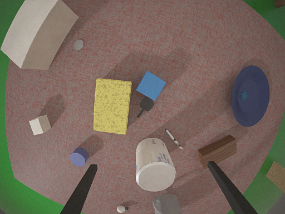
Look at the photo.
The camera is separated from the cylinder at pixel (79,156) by 29.3cm.
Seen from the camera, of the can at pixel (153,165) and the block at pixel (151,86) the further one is the block.
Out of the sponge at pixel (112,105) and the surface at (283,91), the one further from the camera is the surface at (283,91).
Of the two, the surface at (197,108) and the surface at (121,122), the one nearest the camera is the surface at (121,122).
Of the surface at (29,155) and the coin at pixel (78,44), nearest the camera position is the coin at pixel (78,44).
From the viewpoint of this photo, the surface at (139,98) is 30.0cm away.
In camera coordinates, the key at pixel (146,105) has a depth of 30.1cm.
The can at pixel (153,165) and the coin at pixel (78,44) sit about 29.7cm from each other.
